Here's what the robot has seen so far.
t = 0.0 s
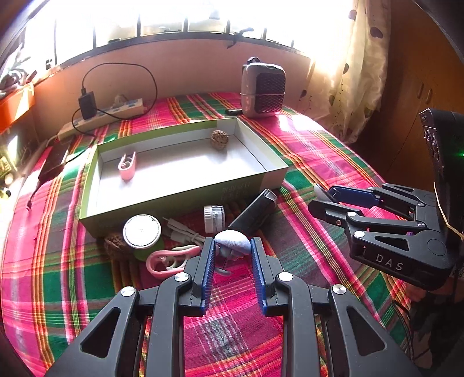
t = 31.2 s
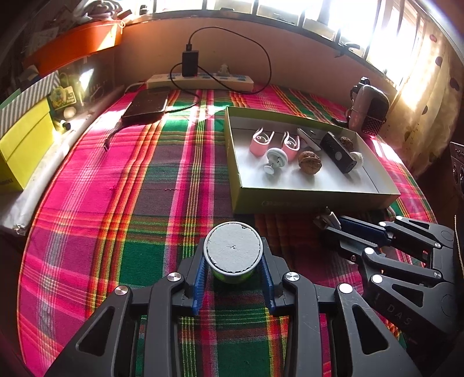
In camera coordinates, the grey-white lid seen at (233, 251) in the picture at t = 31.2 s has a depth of 10cm.
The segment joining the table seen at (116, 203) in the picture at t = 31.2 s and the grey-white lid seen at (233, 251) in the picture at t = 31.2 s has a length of 13cm.
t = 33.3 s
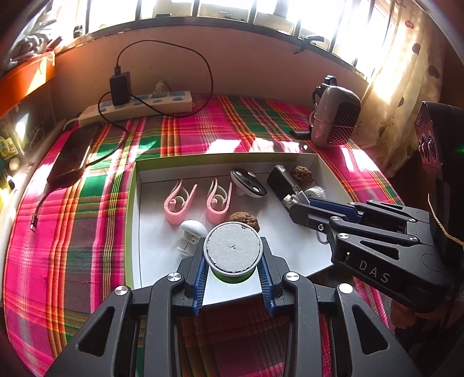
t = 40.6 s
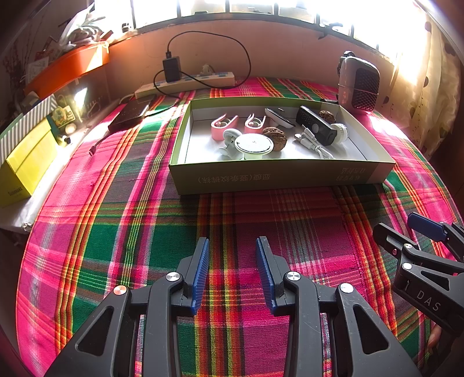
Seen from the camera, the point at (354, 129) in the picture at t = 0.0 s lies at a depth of 66cm.
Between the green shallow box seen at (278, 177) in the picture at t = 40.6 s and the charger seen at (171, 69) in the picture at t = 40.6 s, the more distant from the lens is the charger.
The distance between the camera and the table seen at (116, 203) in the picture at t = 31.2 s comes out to 15cm.
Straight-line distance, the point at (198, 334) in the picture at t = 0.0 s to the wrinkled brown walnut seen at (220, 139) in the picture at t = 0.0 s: 25cm.
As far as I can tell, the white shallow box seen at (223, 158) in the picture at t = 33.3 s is 20cm from the camera.
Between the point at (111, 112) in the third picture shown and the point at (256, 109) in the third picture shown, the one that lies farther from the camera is the point at (256, 109) in the third picture shown.
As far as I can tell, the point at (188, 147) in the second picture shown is 21cm from the camera.
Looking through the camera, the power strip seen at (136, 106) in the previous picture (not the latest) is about 28cm away.
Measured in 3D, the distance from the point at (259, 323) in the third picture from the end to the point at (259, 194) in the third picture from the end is 10cm.
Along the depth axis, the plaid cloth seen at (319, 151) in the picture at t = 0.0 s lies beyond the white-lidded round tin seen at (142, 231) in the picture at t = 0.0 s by 19cm.
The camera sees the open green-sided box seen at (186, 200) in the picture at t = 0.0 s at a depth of 17cm.
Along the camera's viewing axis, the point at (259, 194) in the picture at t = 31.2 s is 14cm out.
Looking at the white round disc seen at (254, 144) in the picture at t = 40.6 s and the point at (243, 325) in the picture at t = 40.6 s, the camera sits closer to the point at (243, 325) in the picture at t = 40.6 s.
